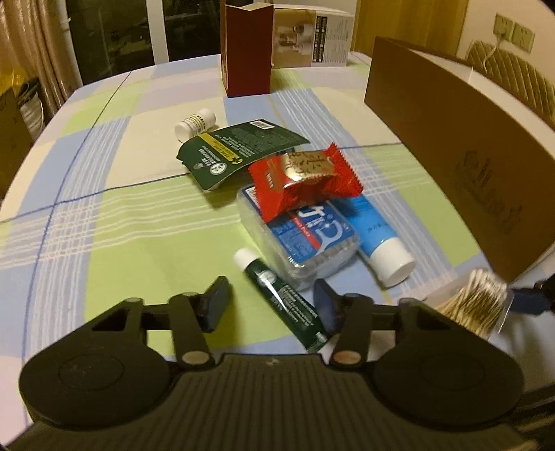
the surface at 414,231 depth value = 8.1 in.
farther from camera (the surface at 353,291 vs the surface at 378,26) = The surface at 378,26.
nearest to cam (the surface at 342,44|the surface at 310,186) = The surface at 310,186.
